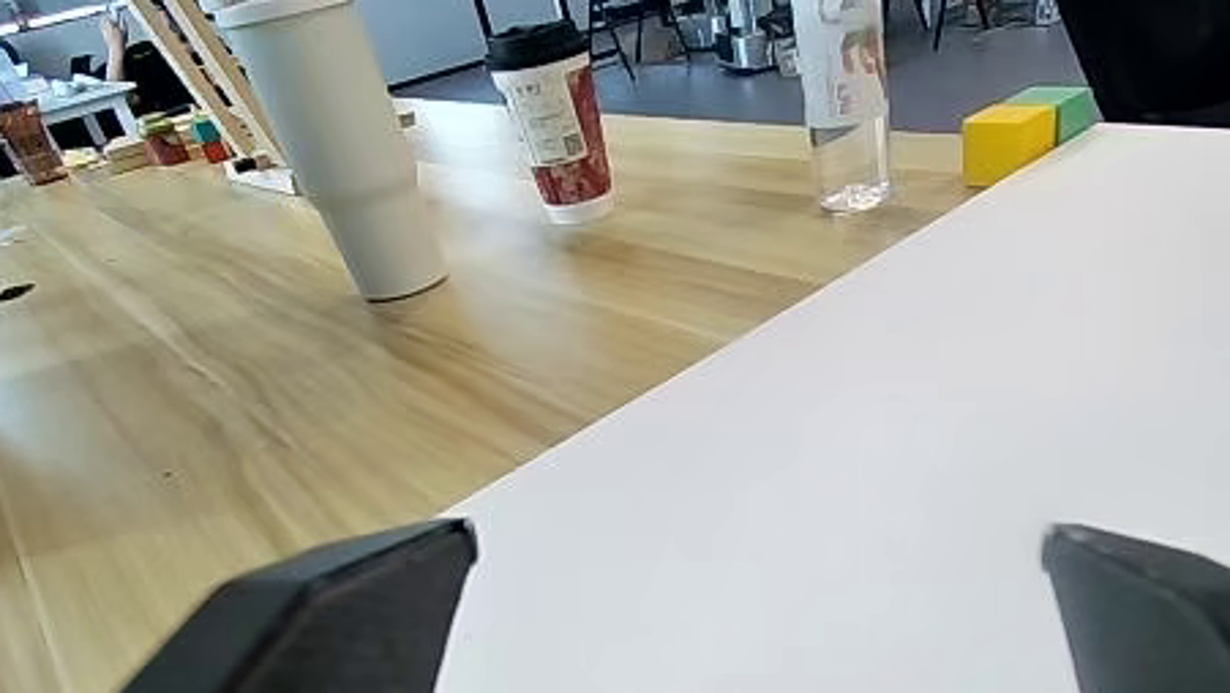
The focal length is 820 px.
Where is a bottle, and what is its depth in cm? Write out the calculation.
Pixel: (841, 53)
Opposite edges: (794, 43), (881, 36)
Apparent size = √((881 - 794)² + (43 - 36)²) = 87 px
True size ≈ 5.7 cm
Depth = focal length × true size / apparent size = 820 × 5.7 / 87 = 53.7 cm
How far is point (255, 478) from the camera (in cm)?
40.0
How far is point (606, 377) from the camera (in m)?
0.43
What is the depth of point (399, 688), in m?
0.08
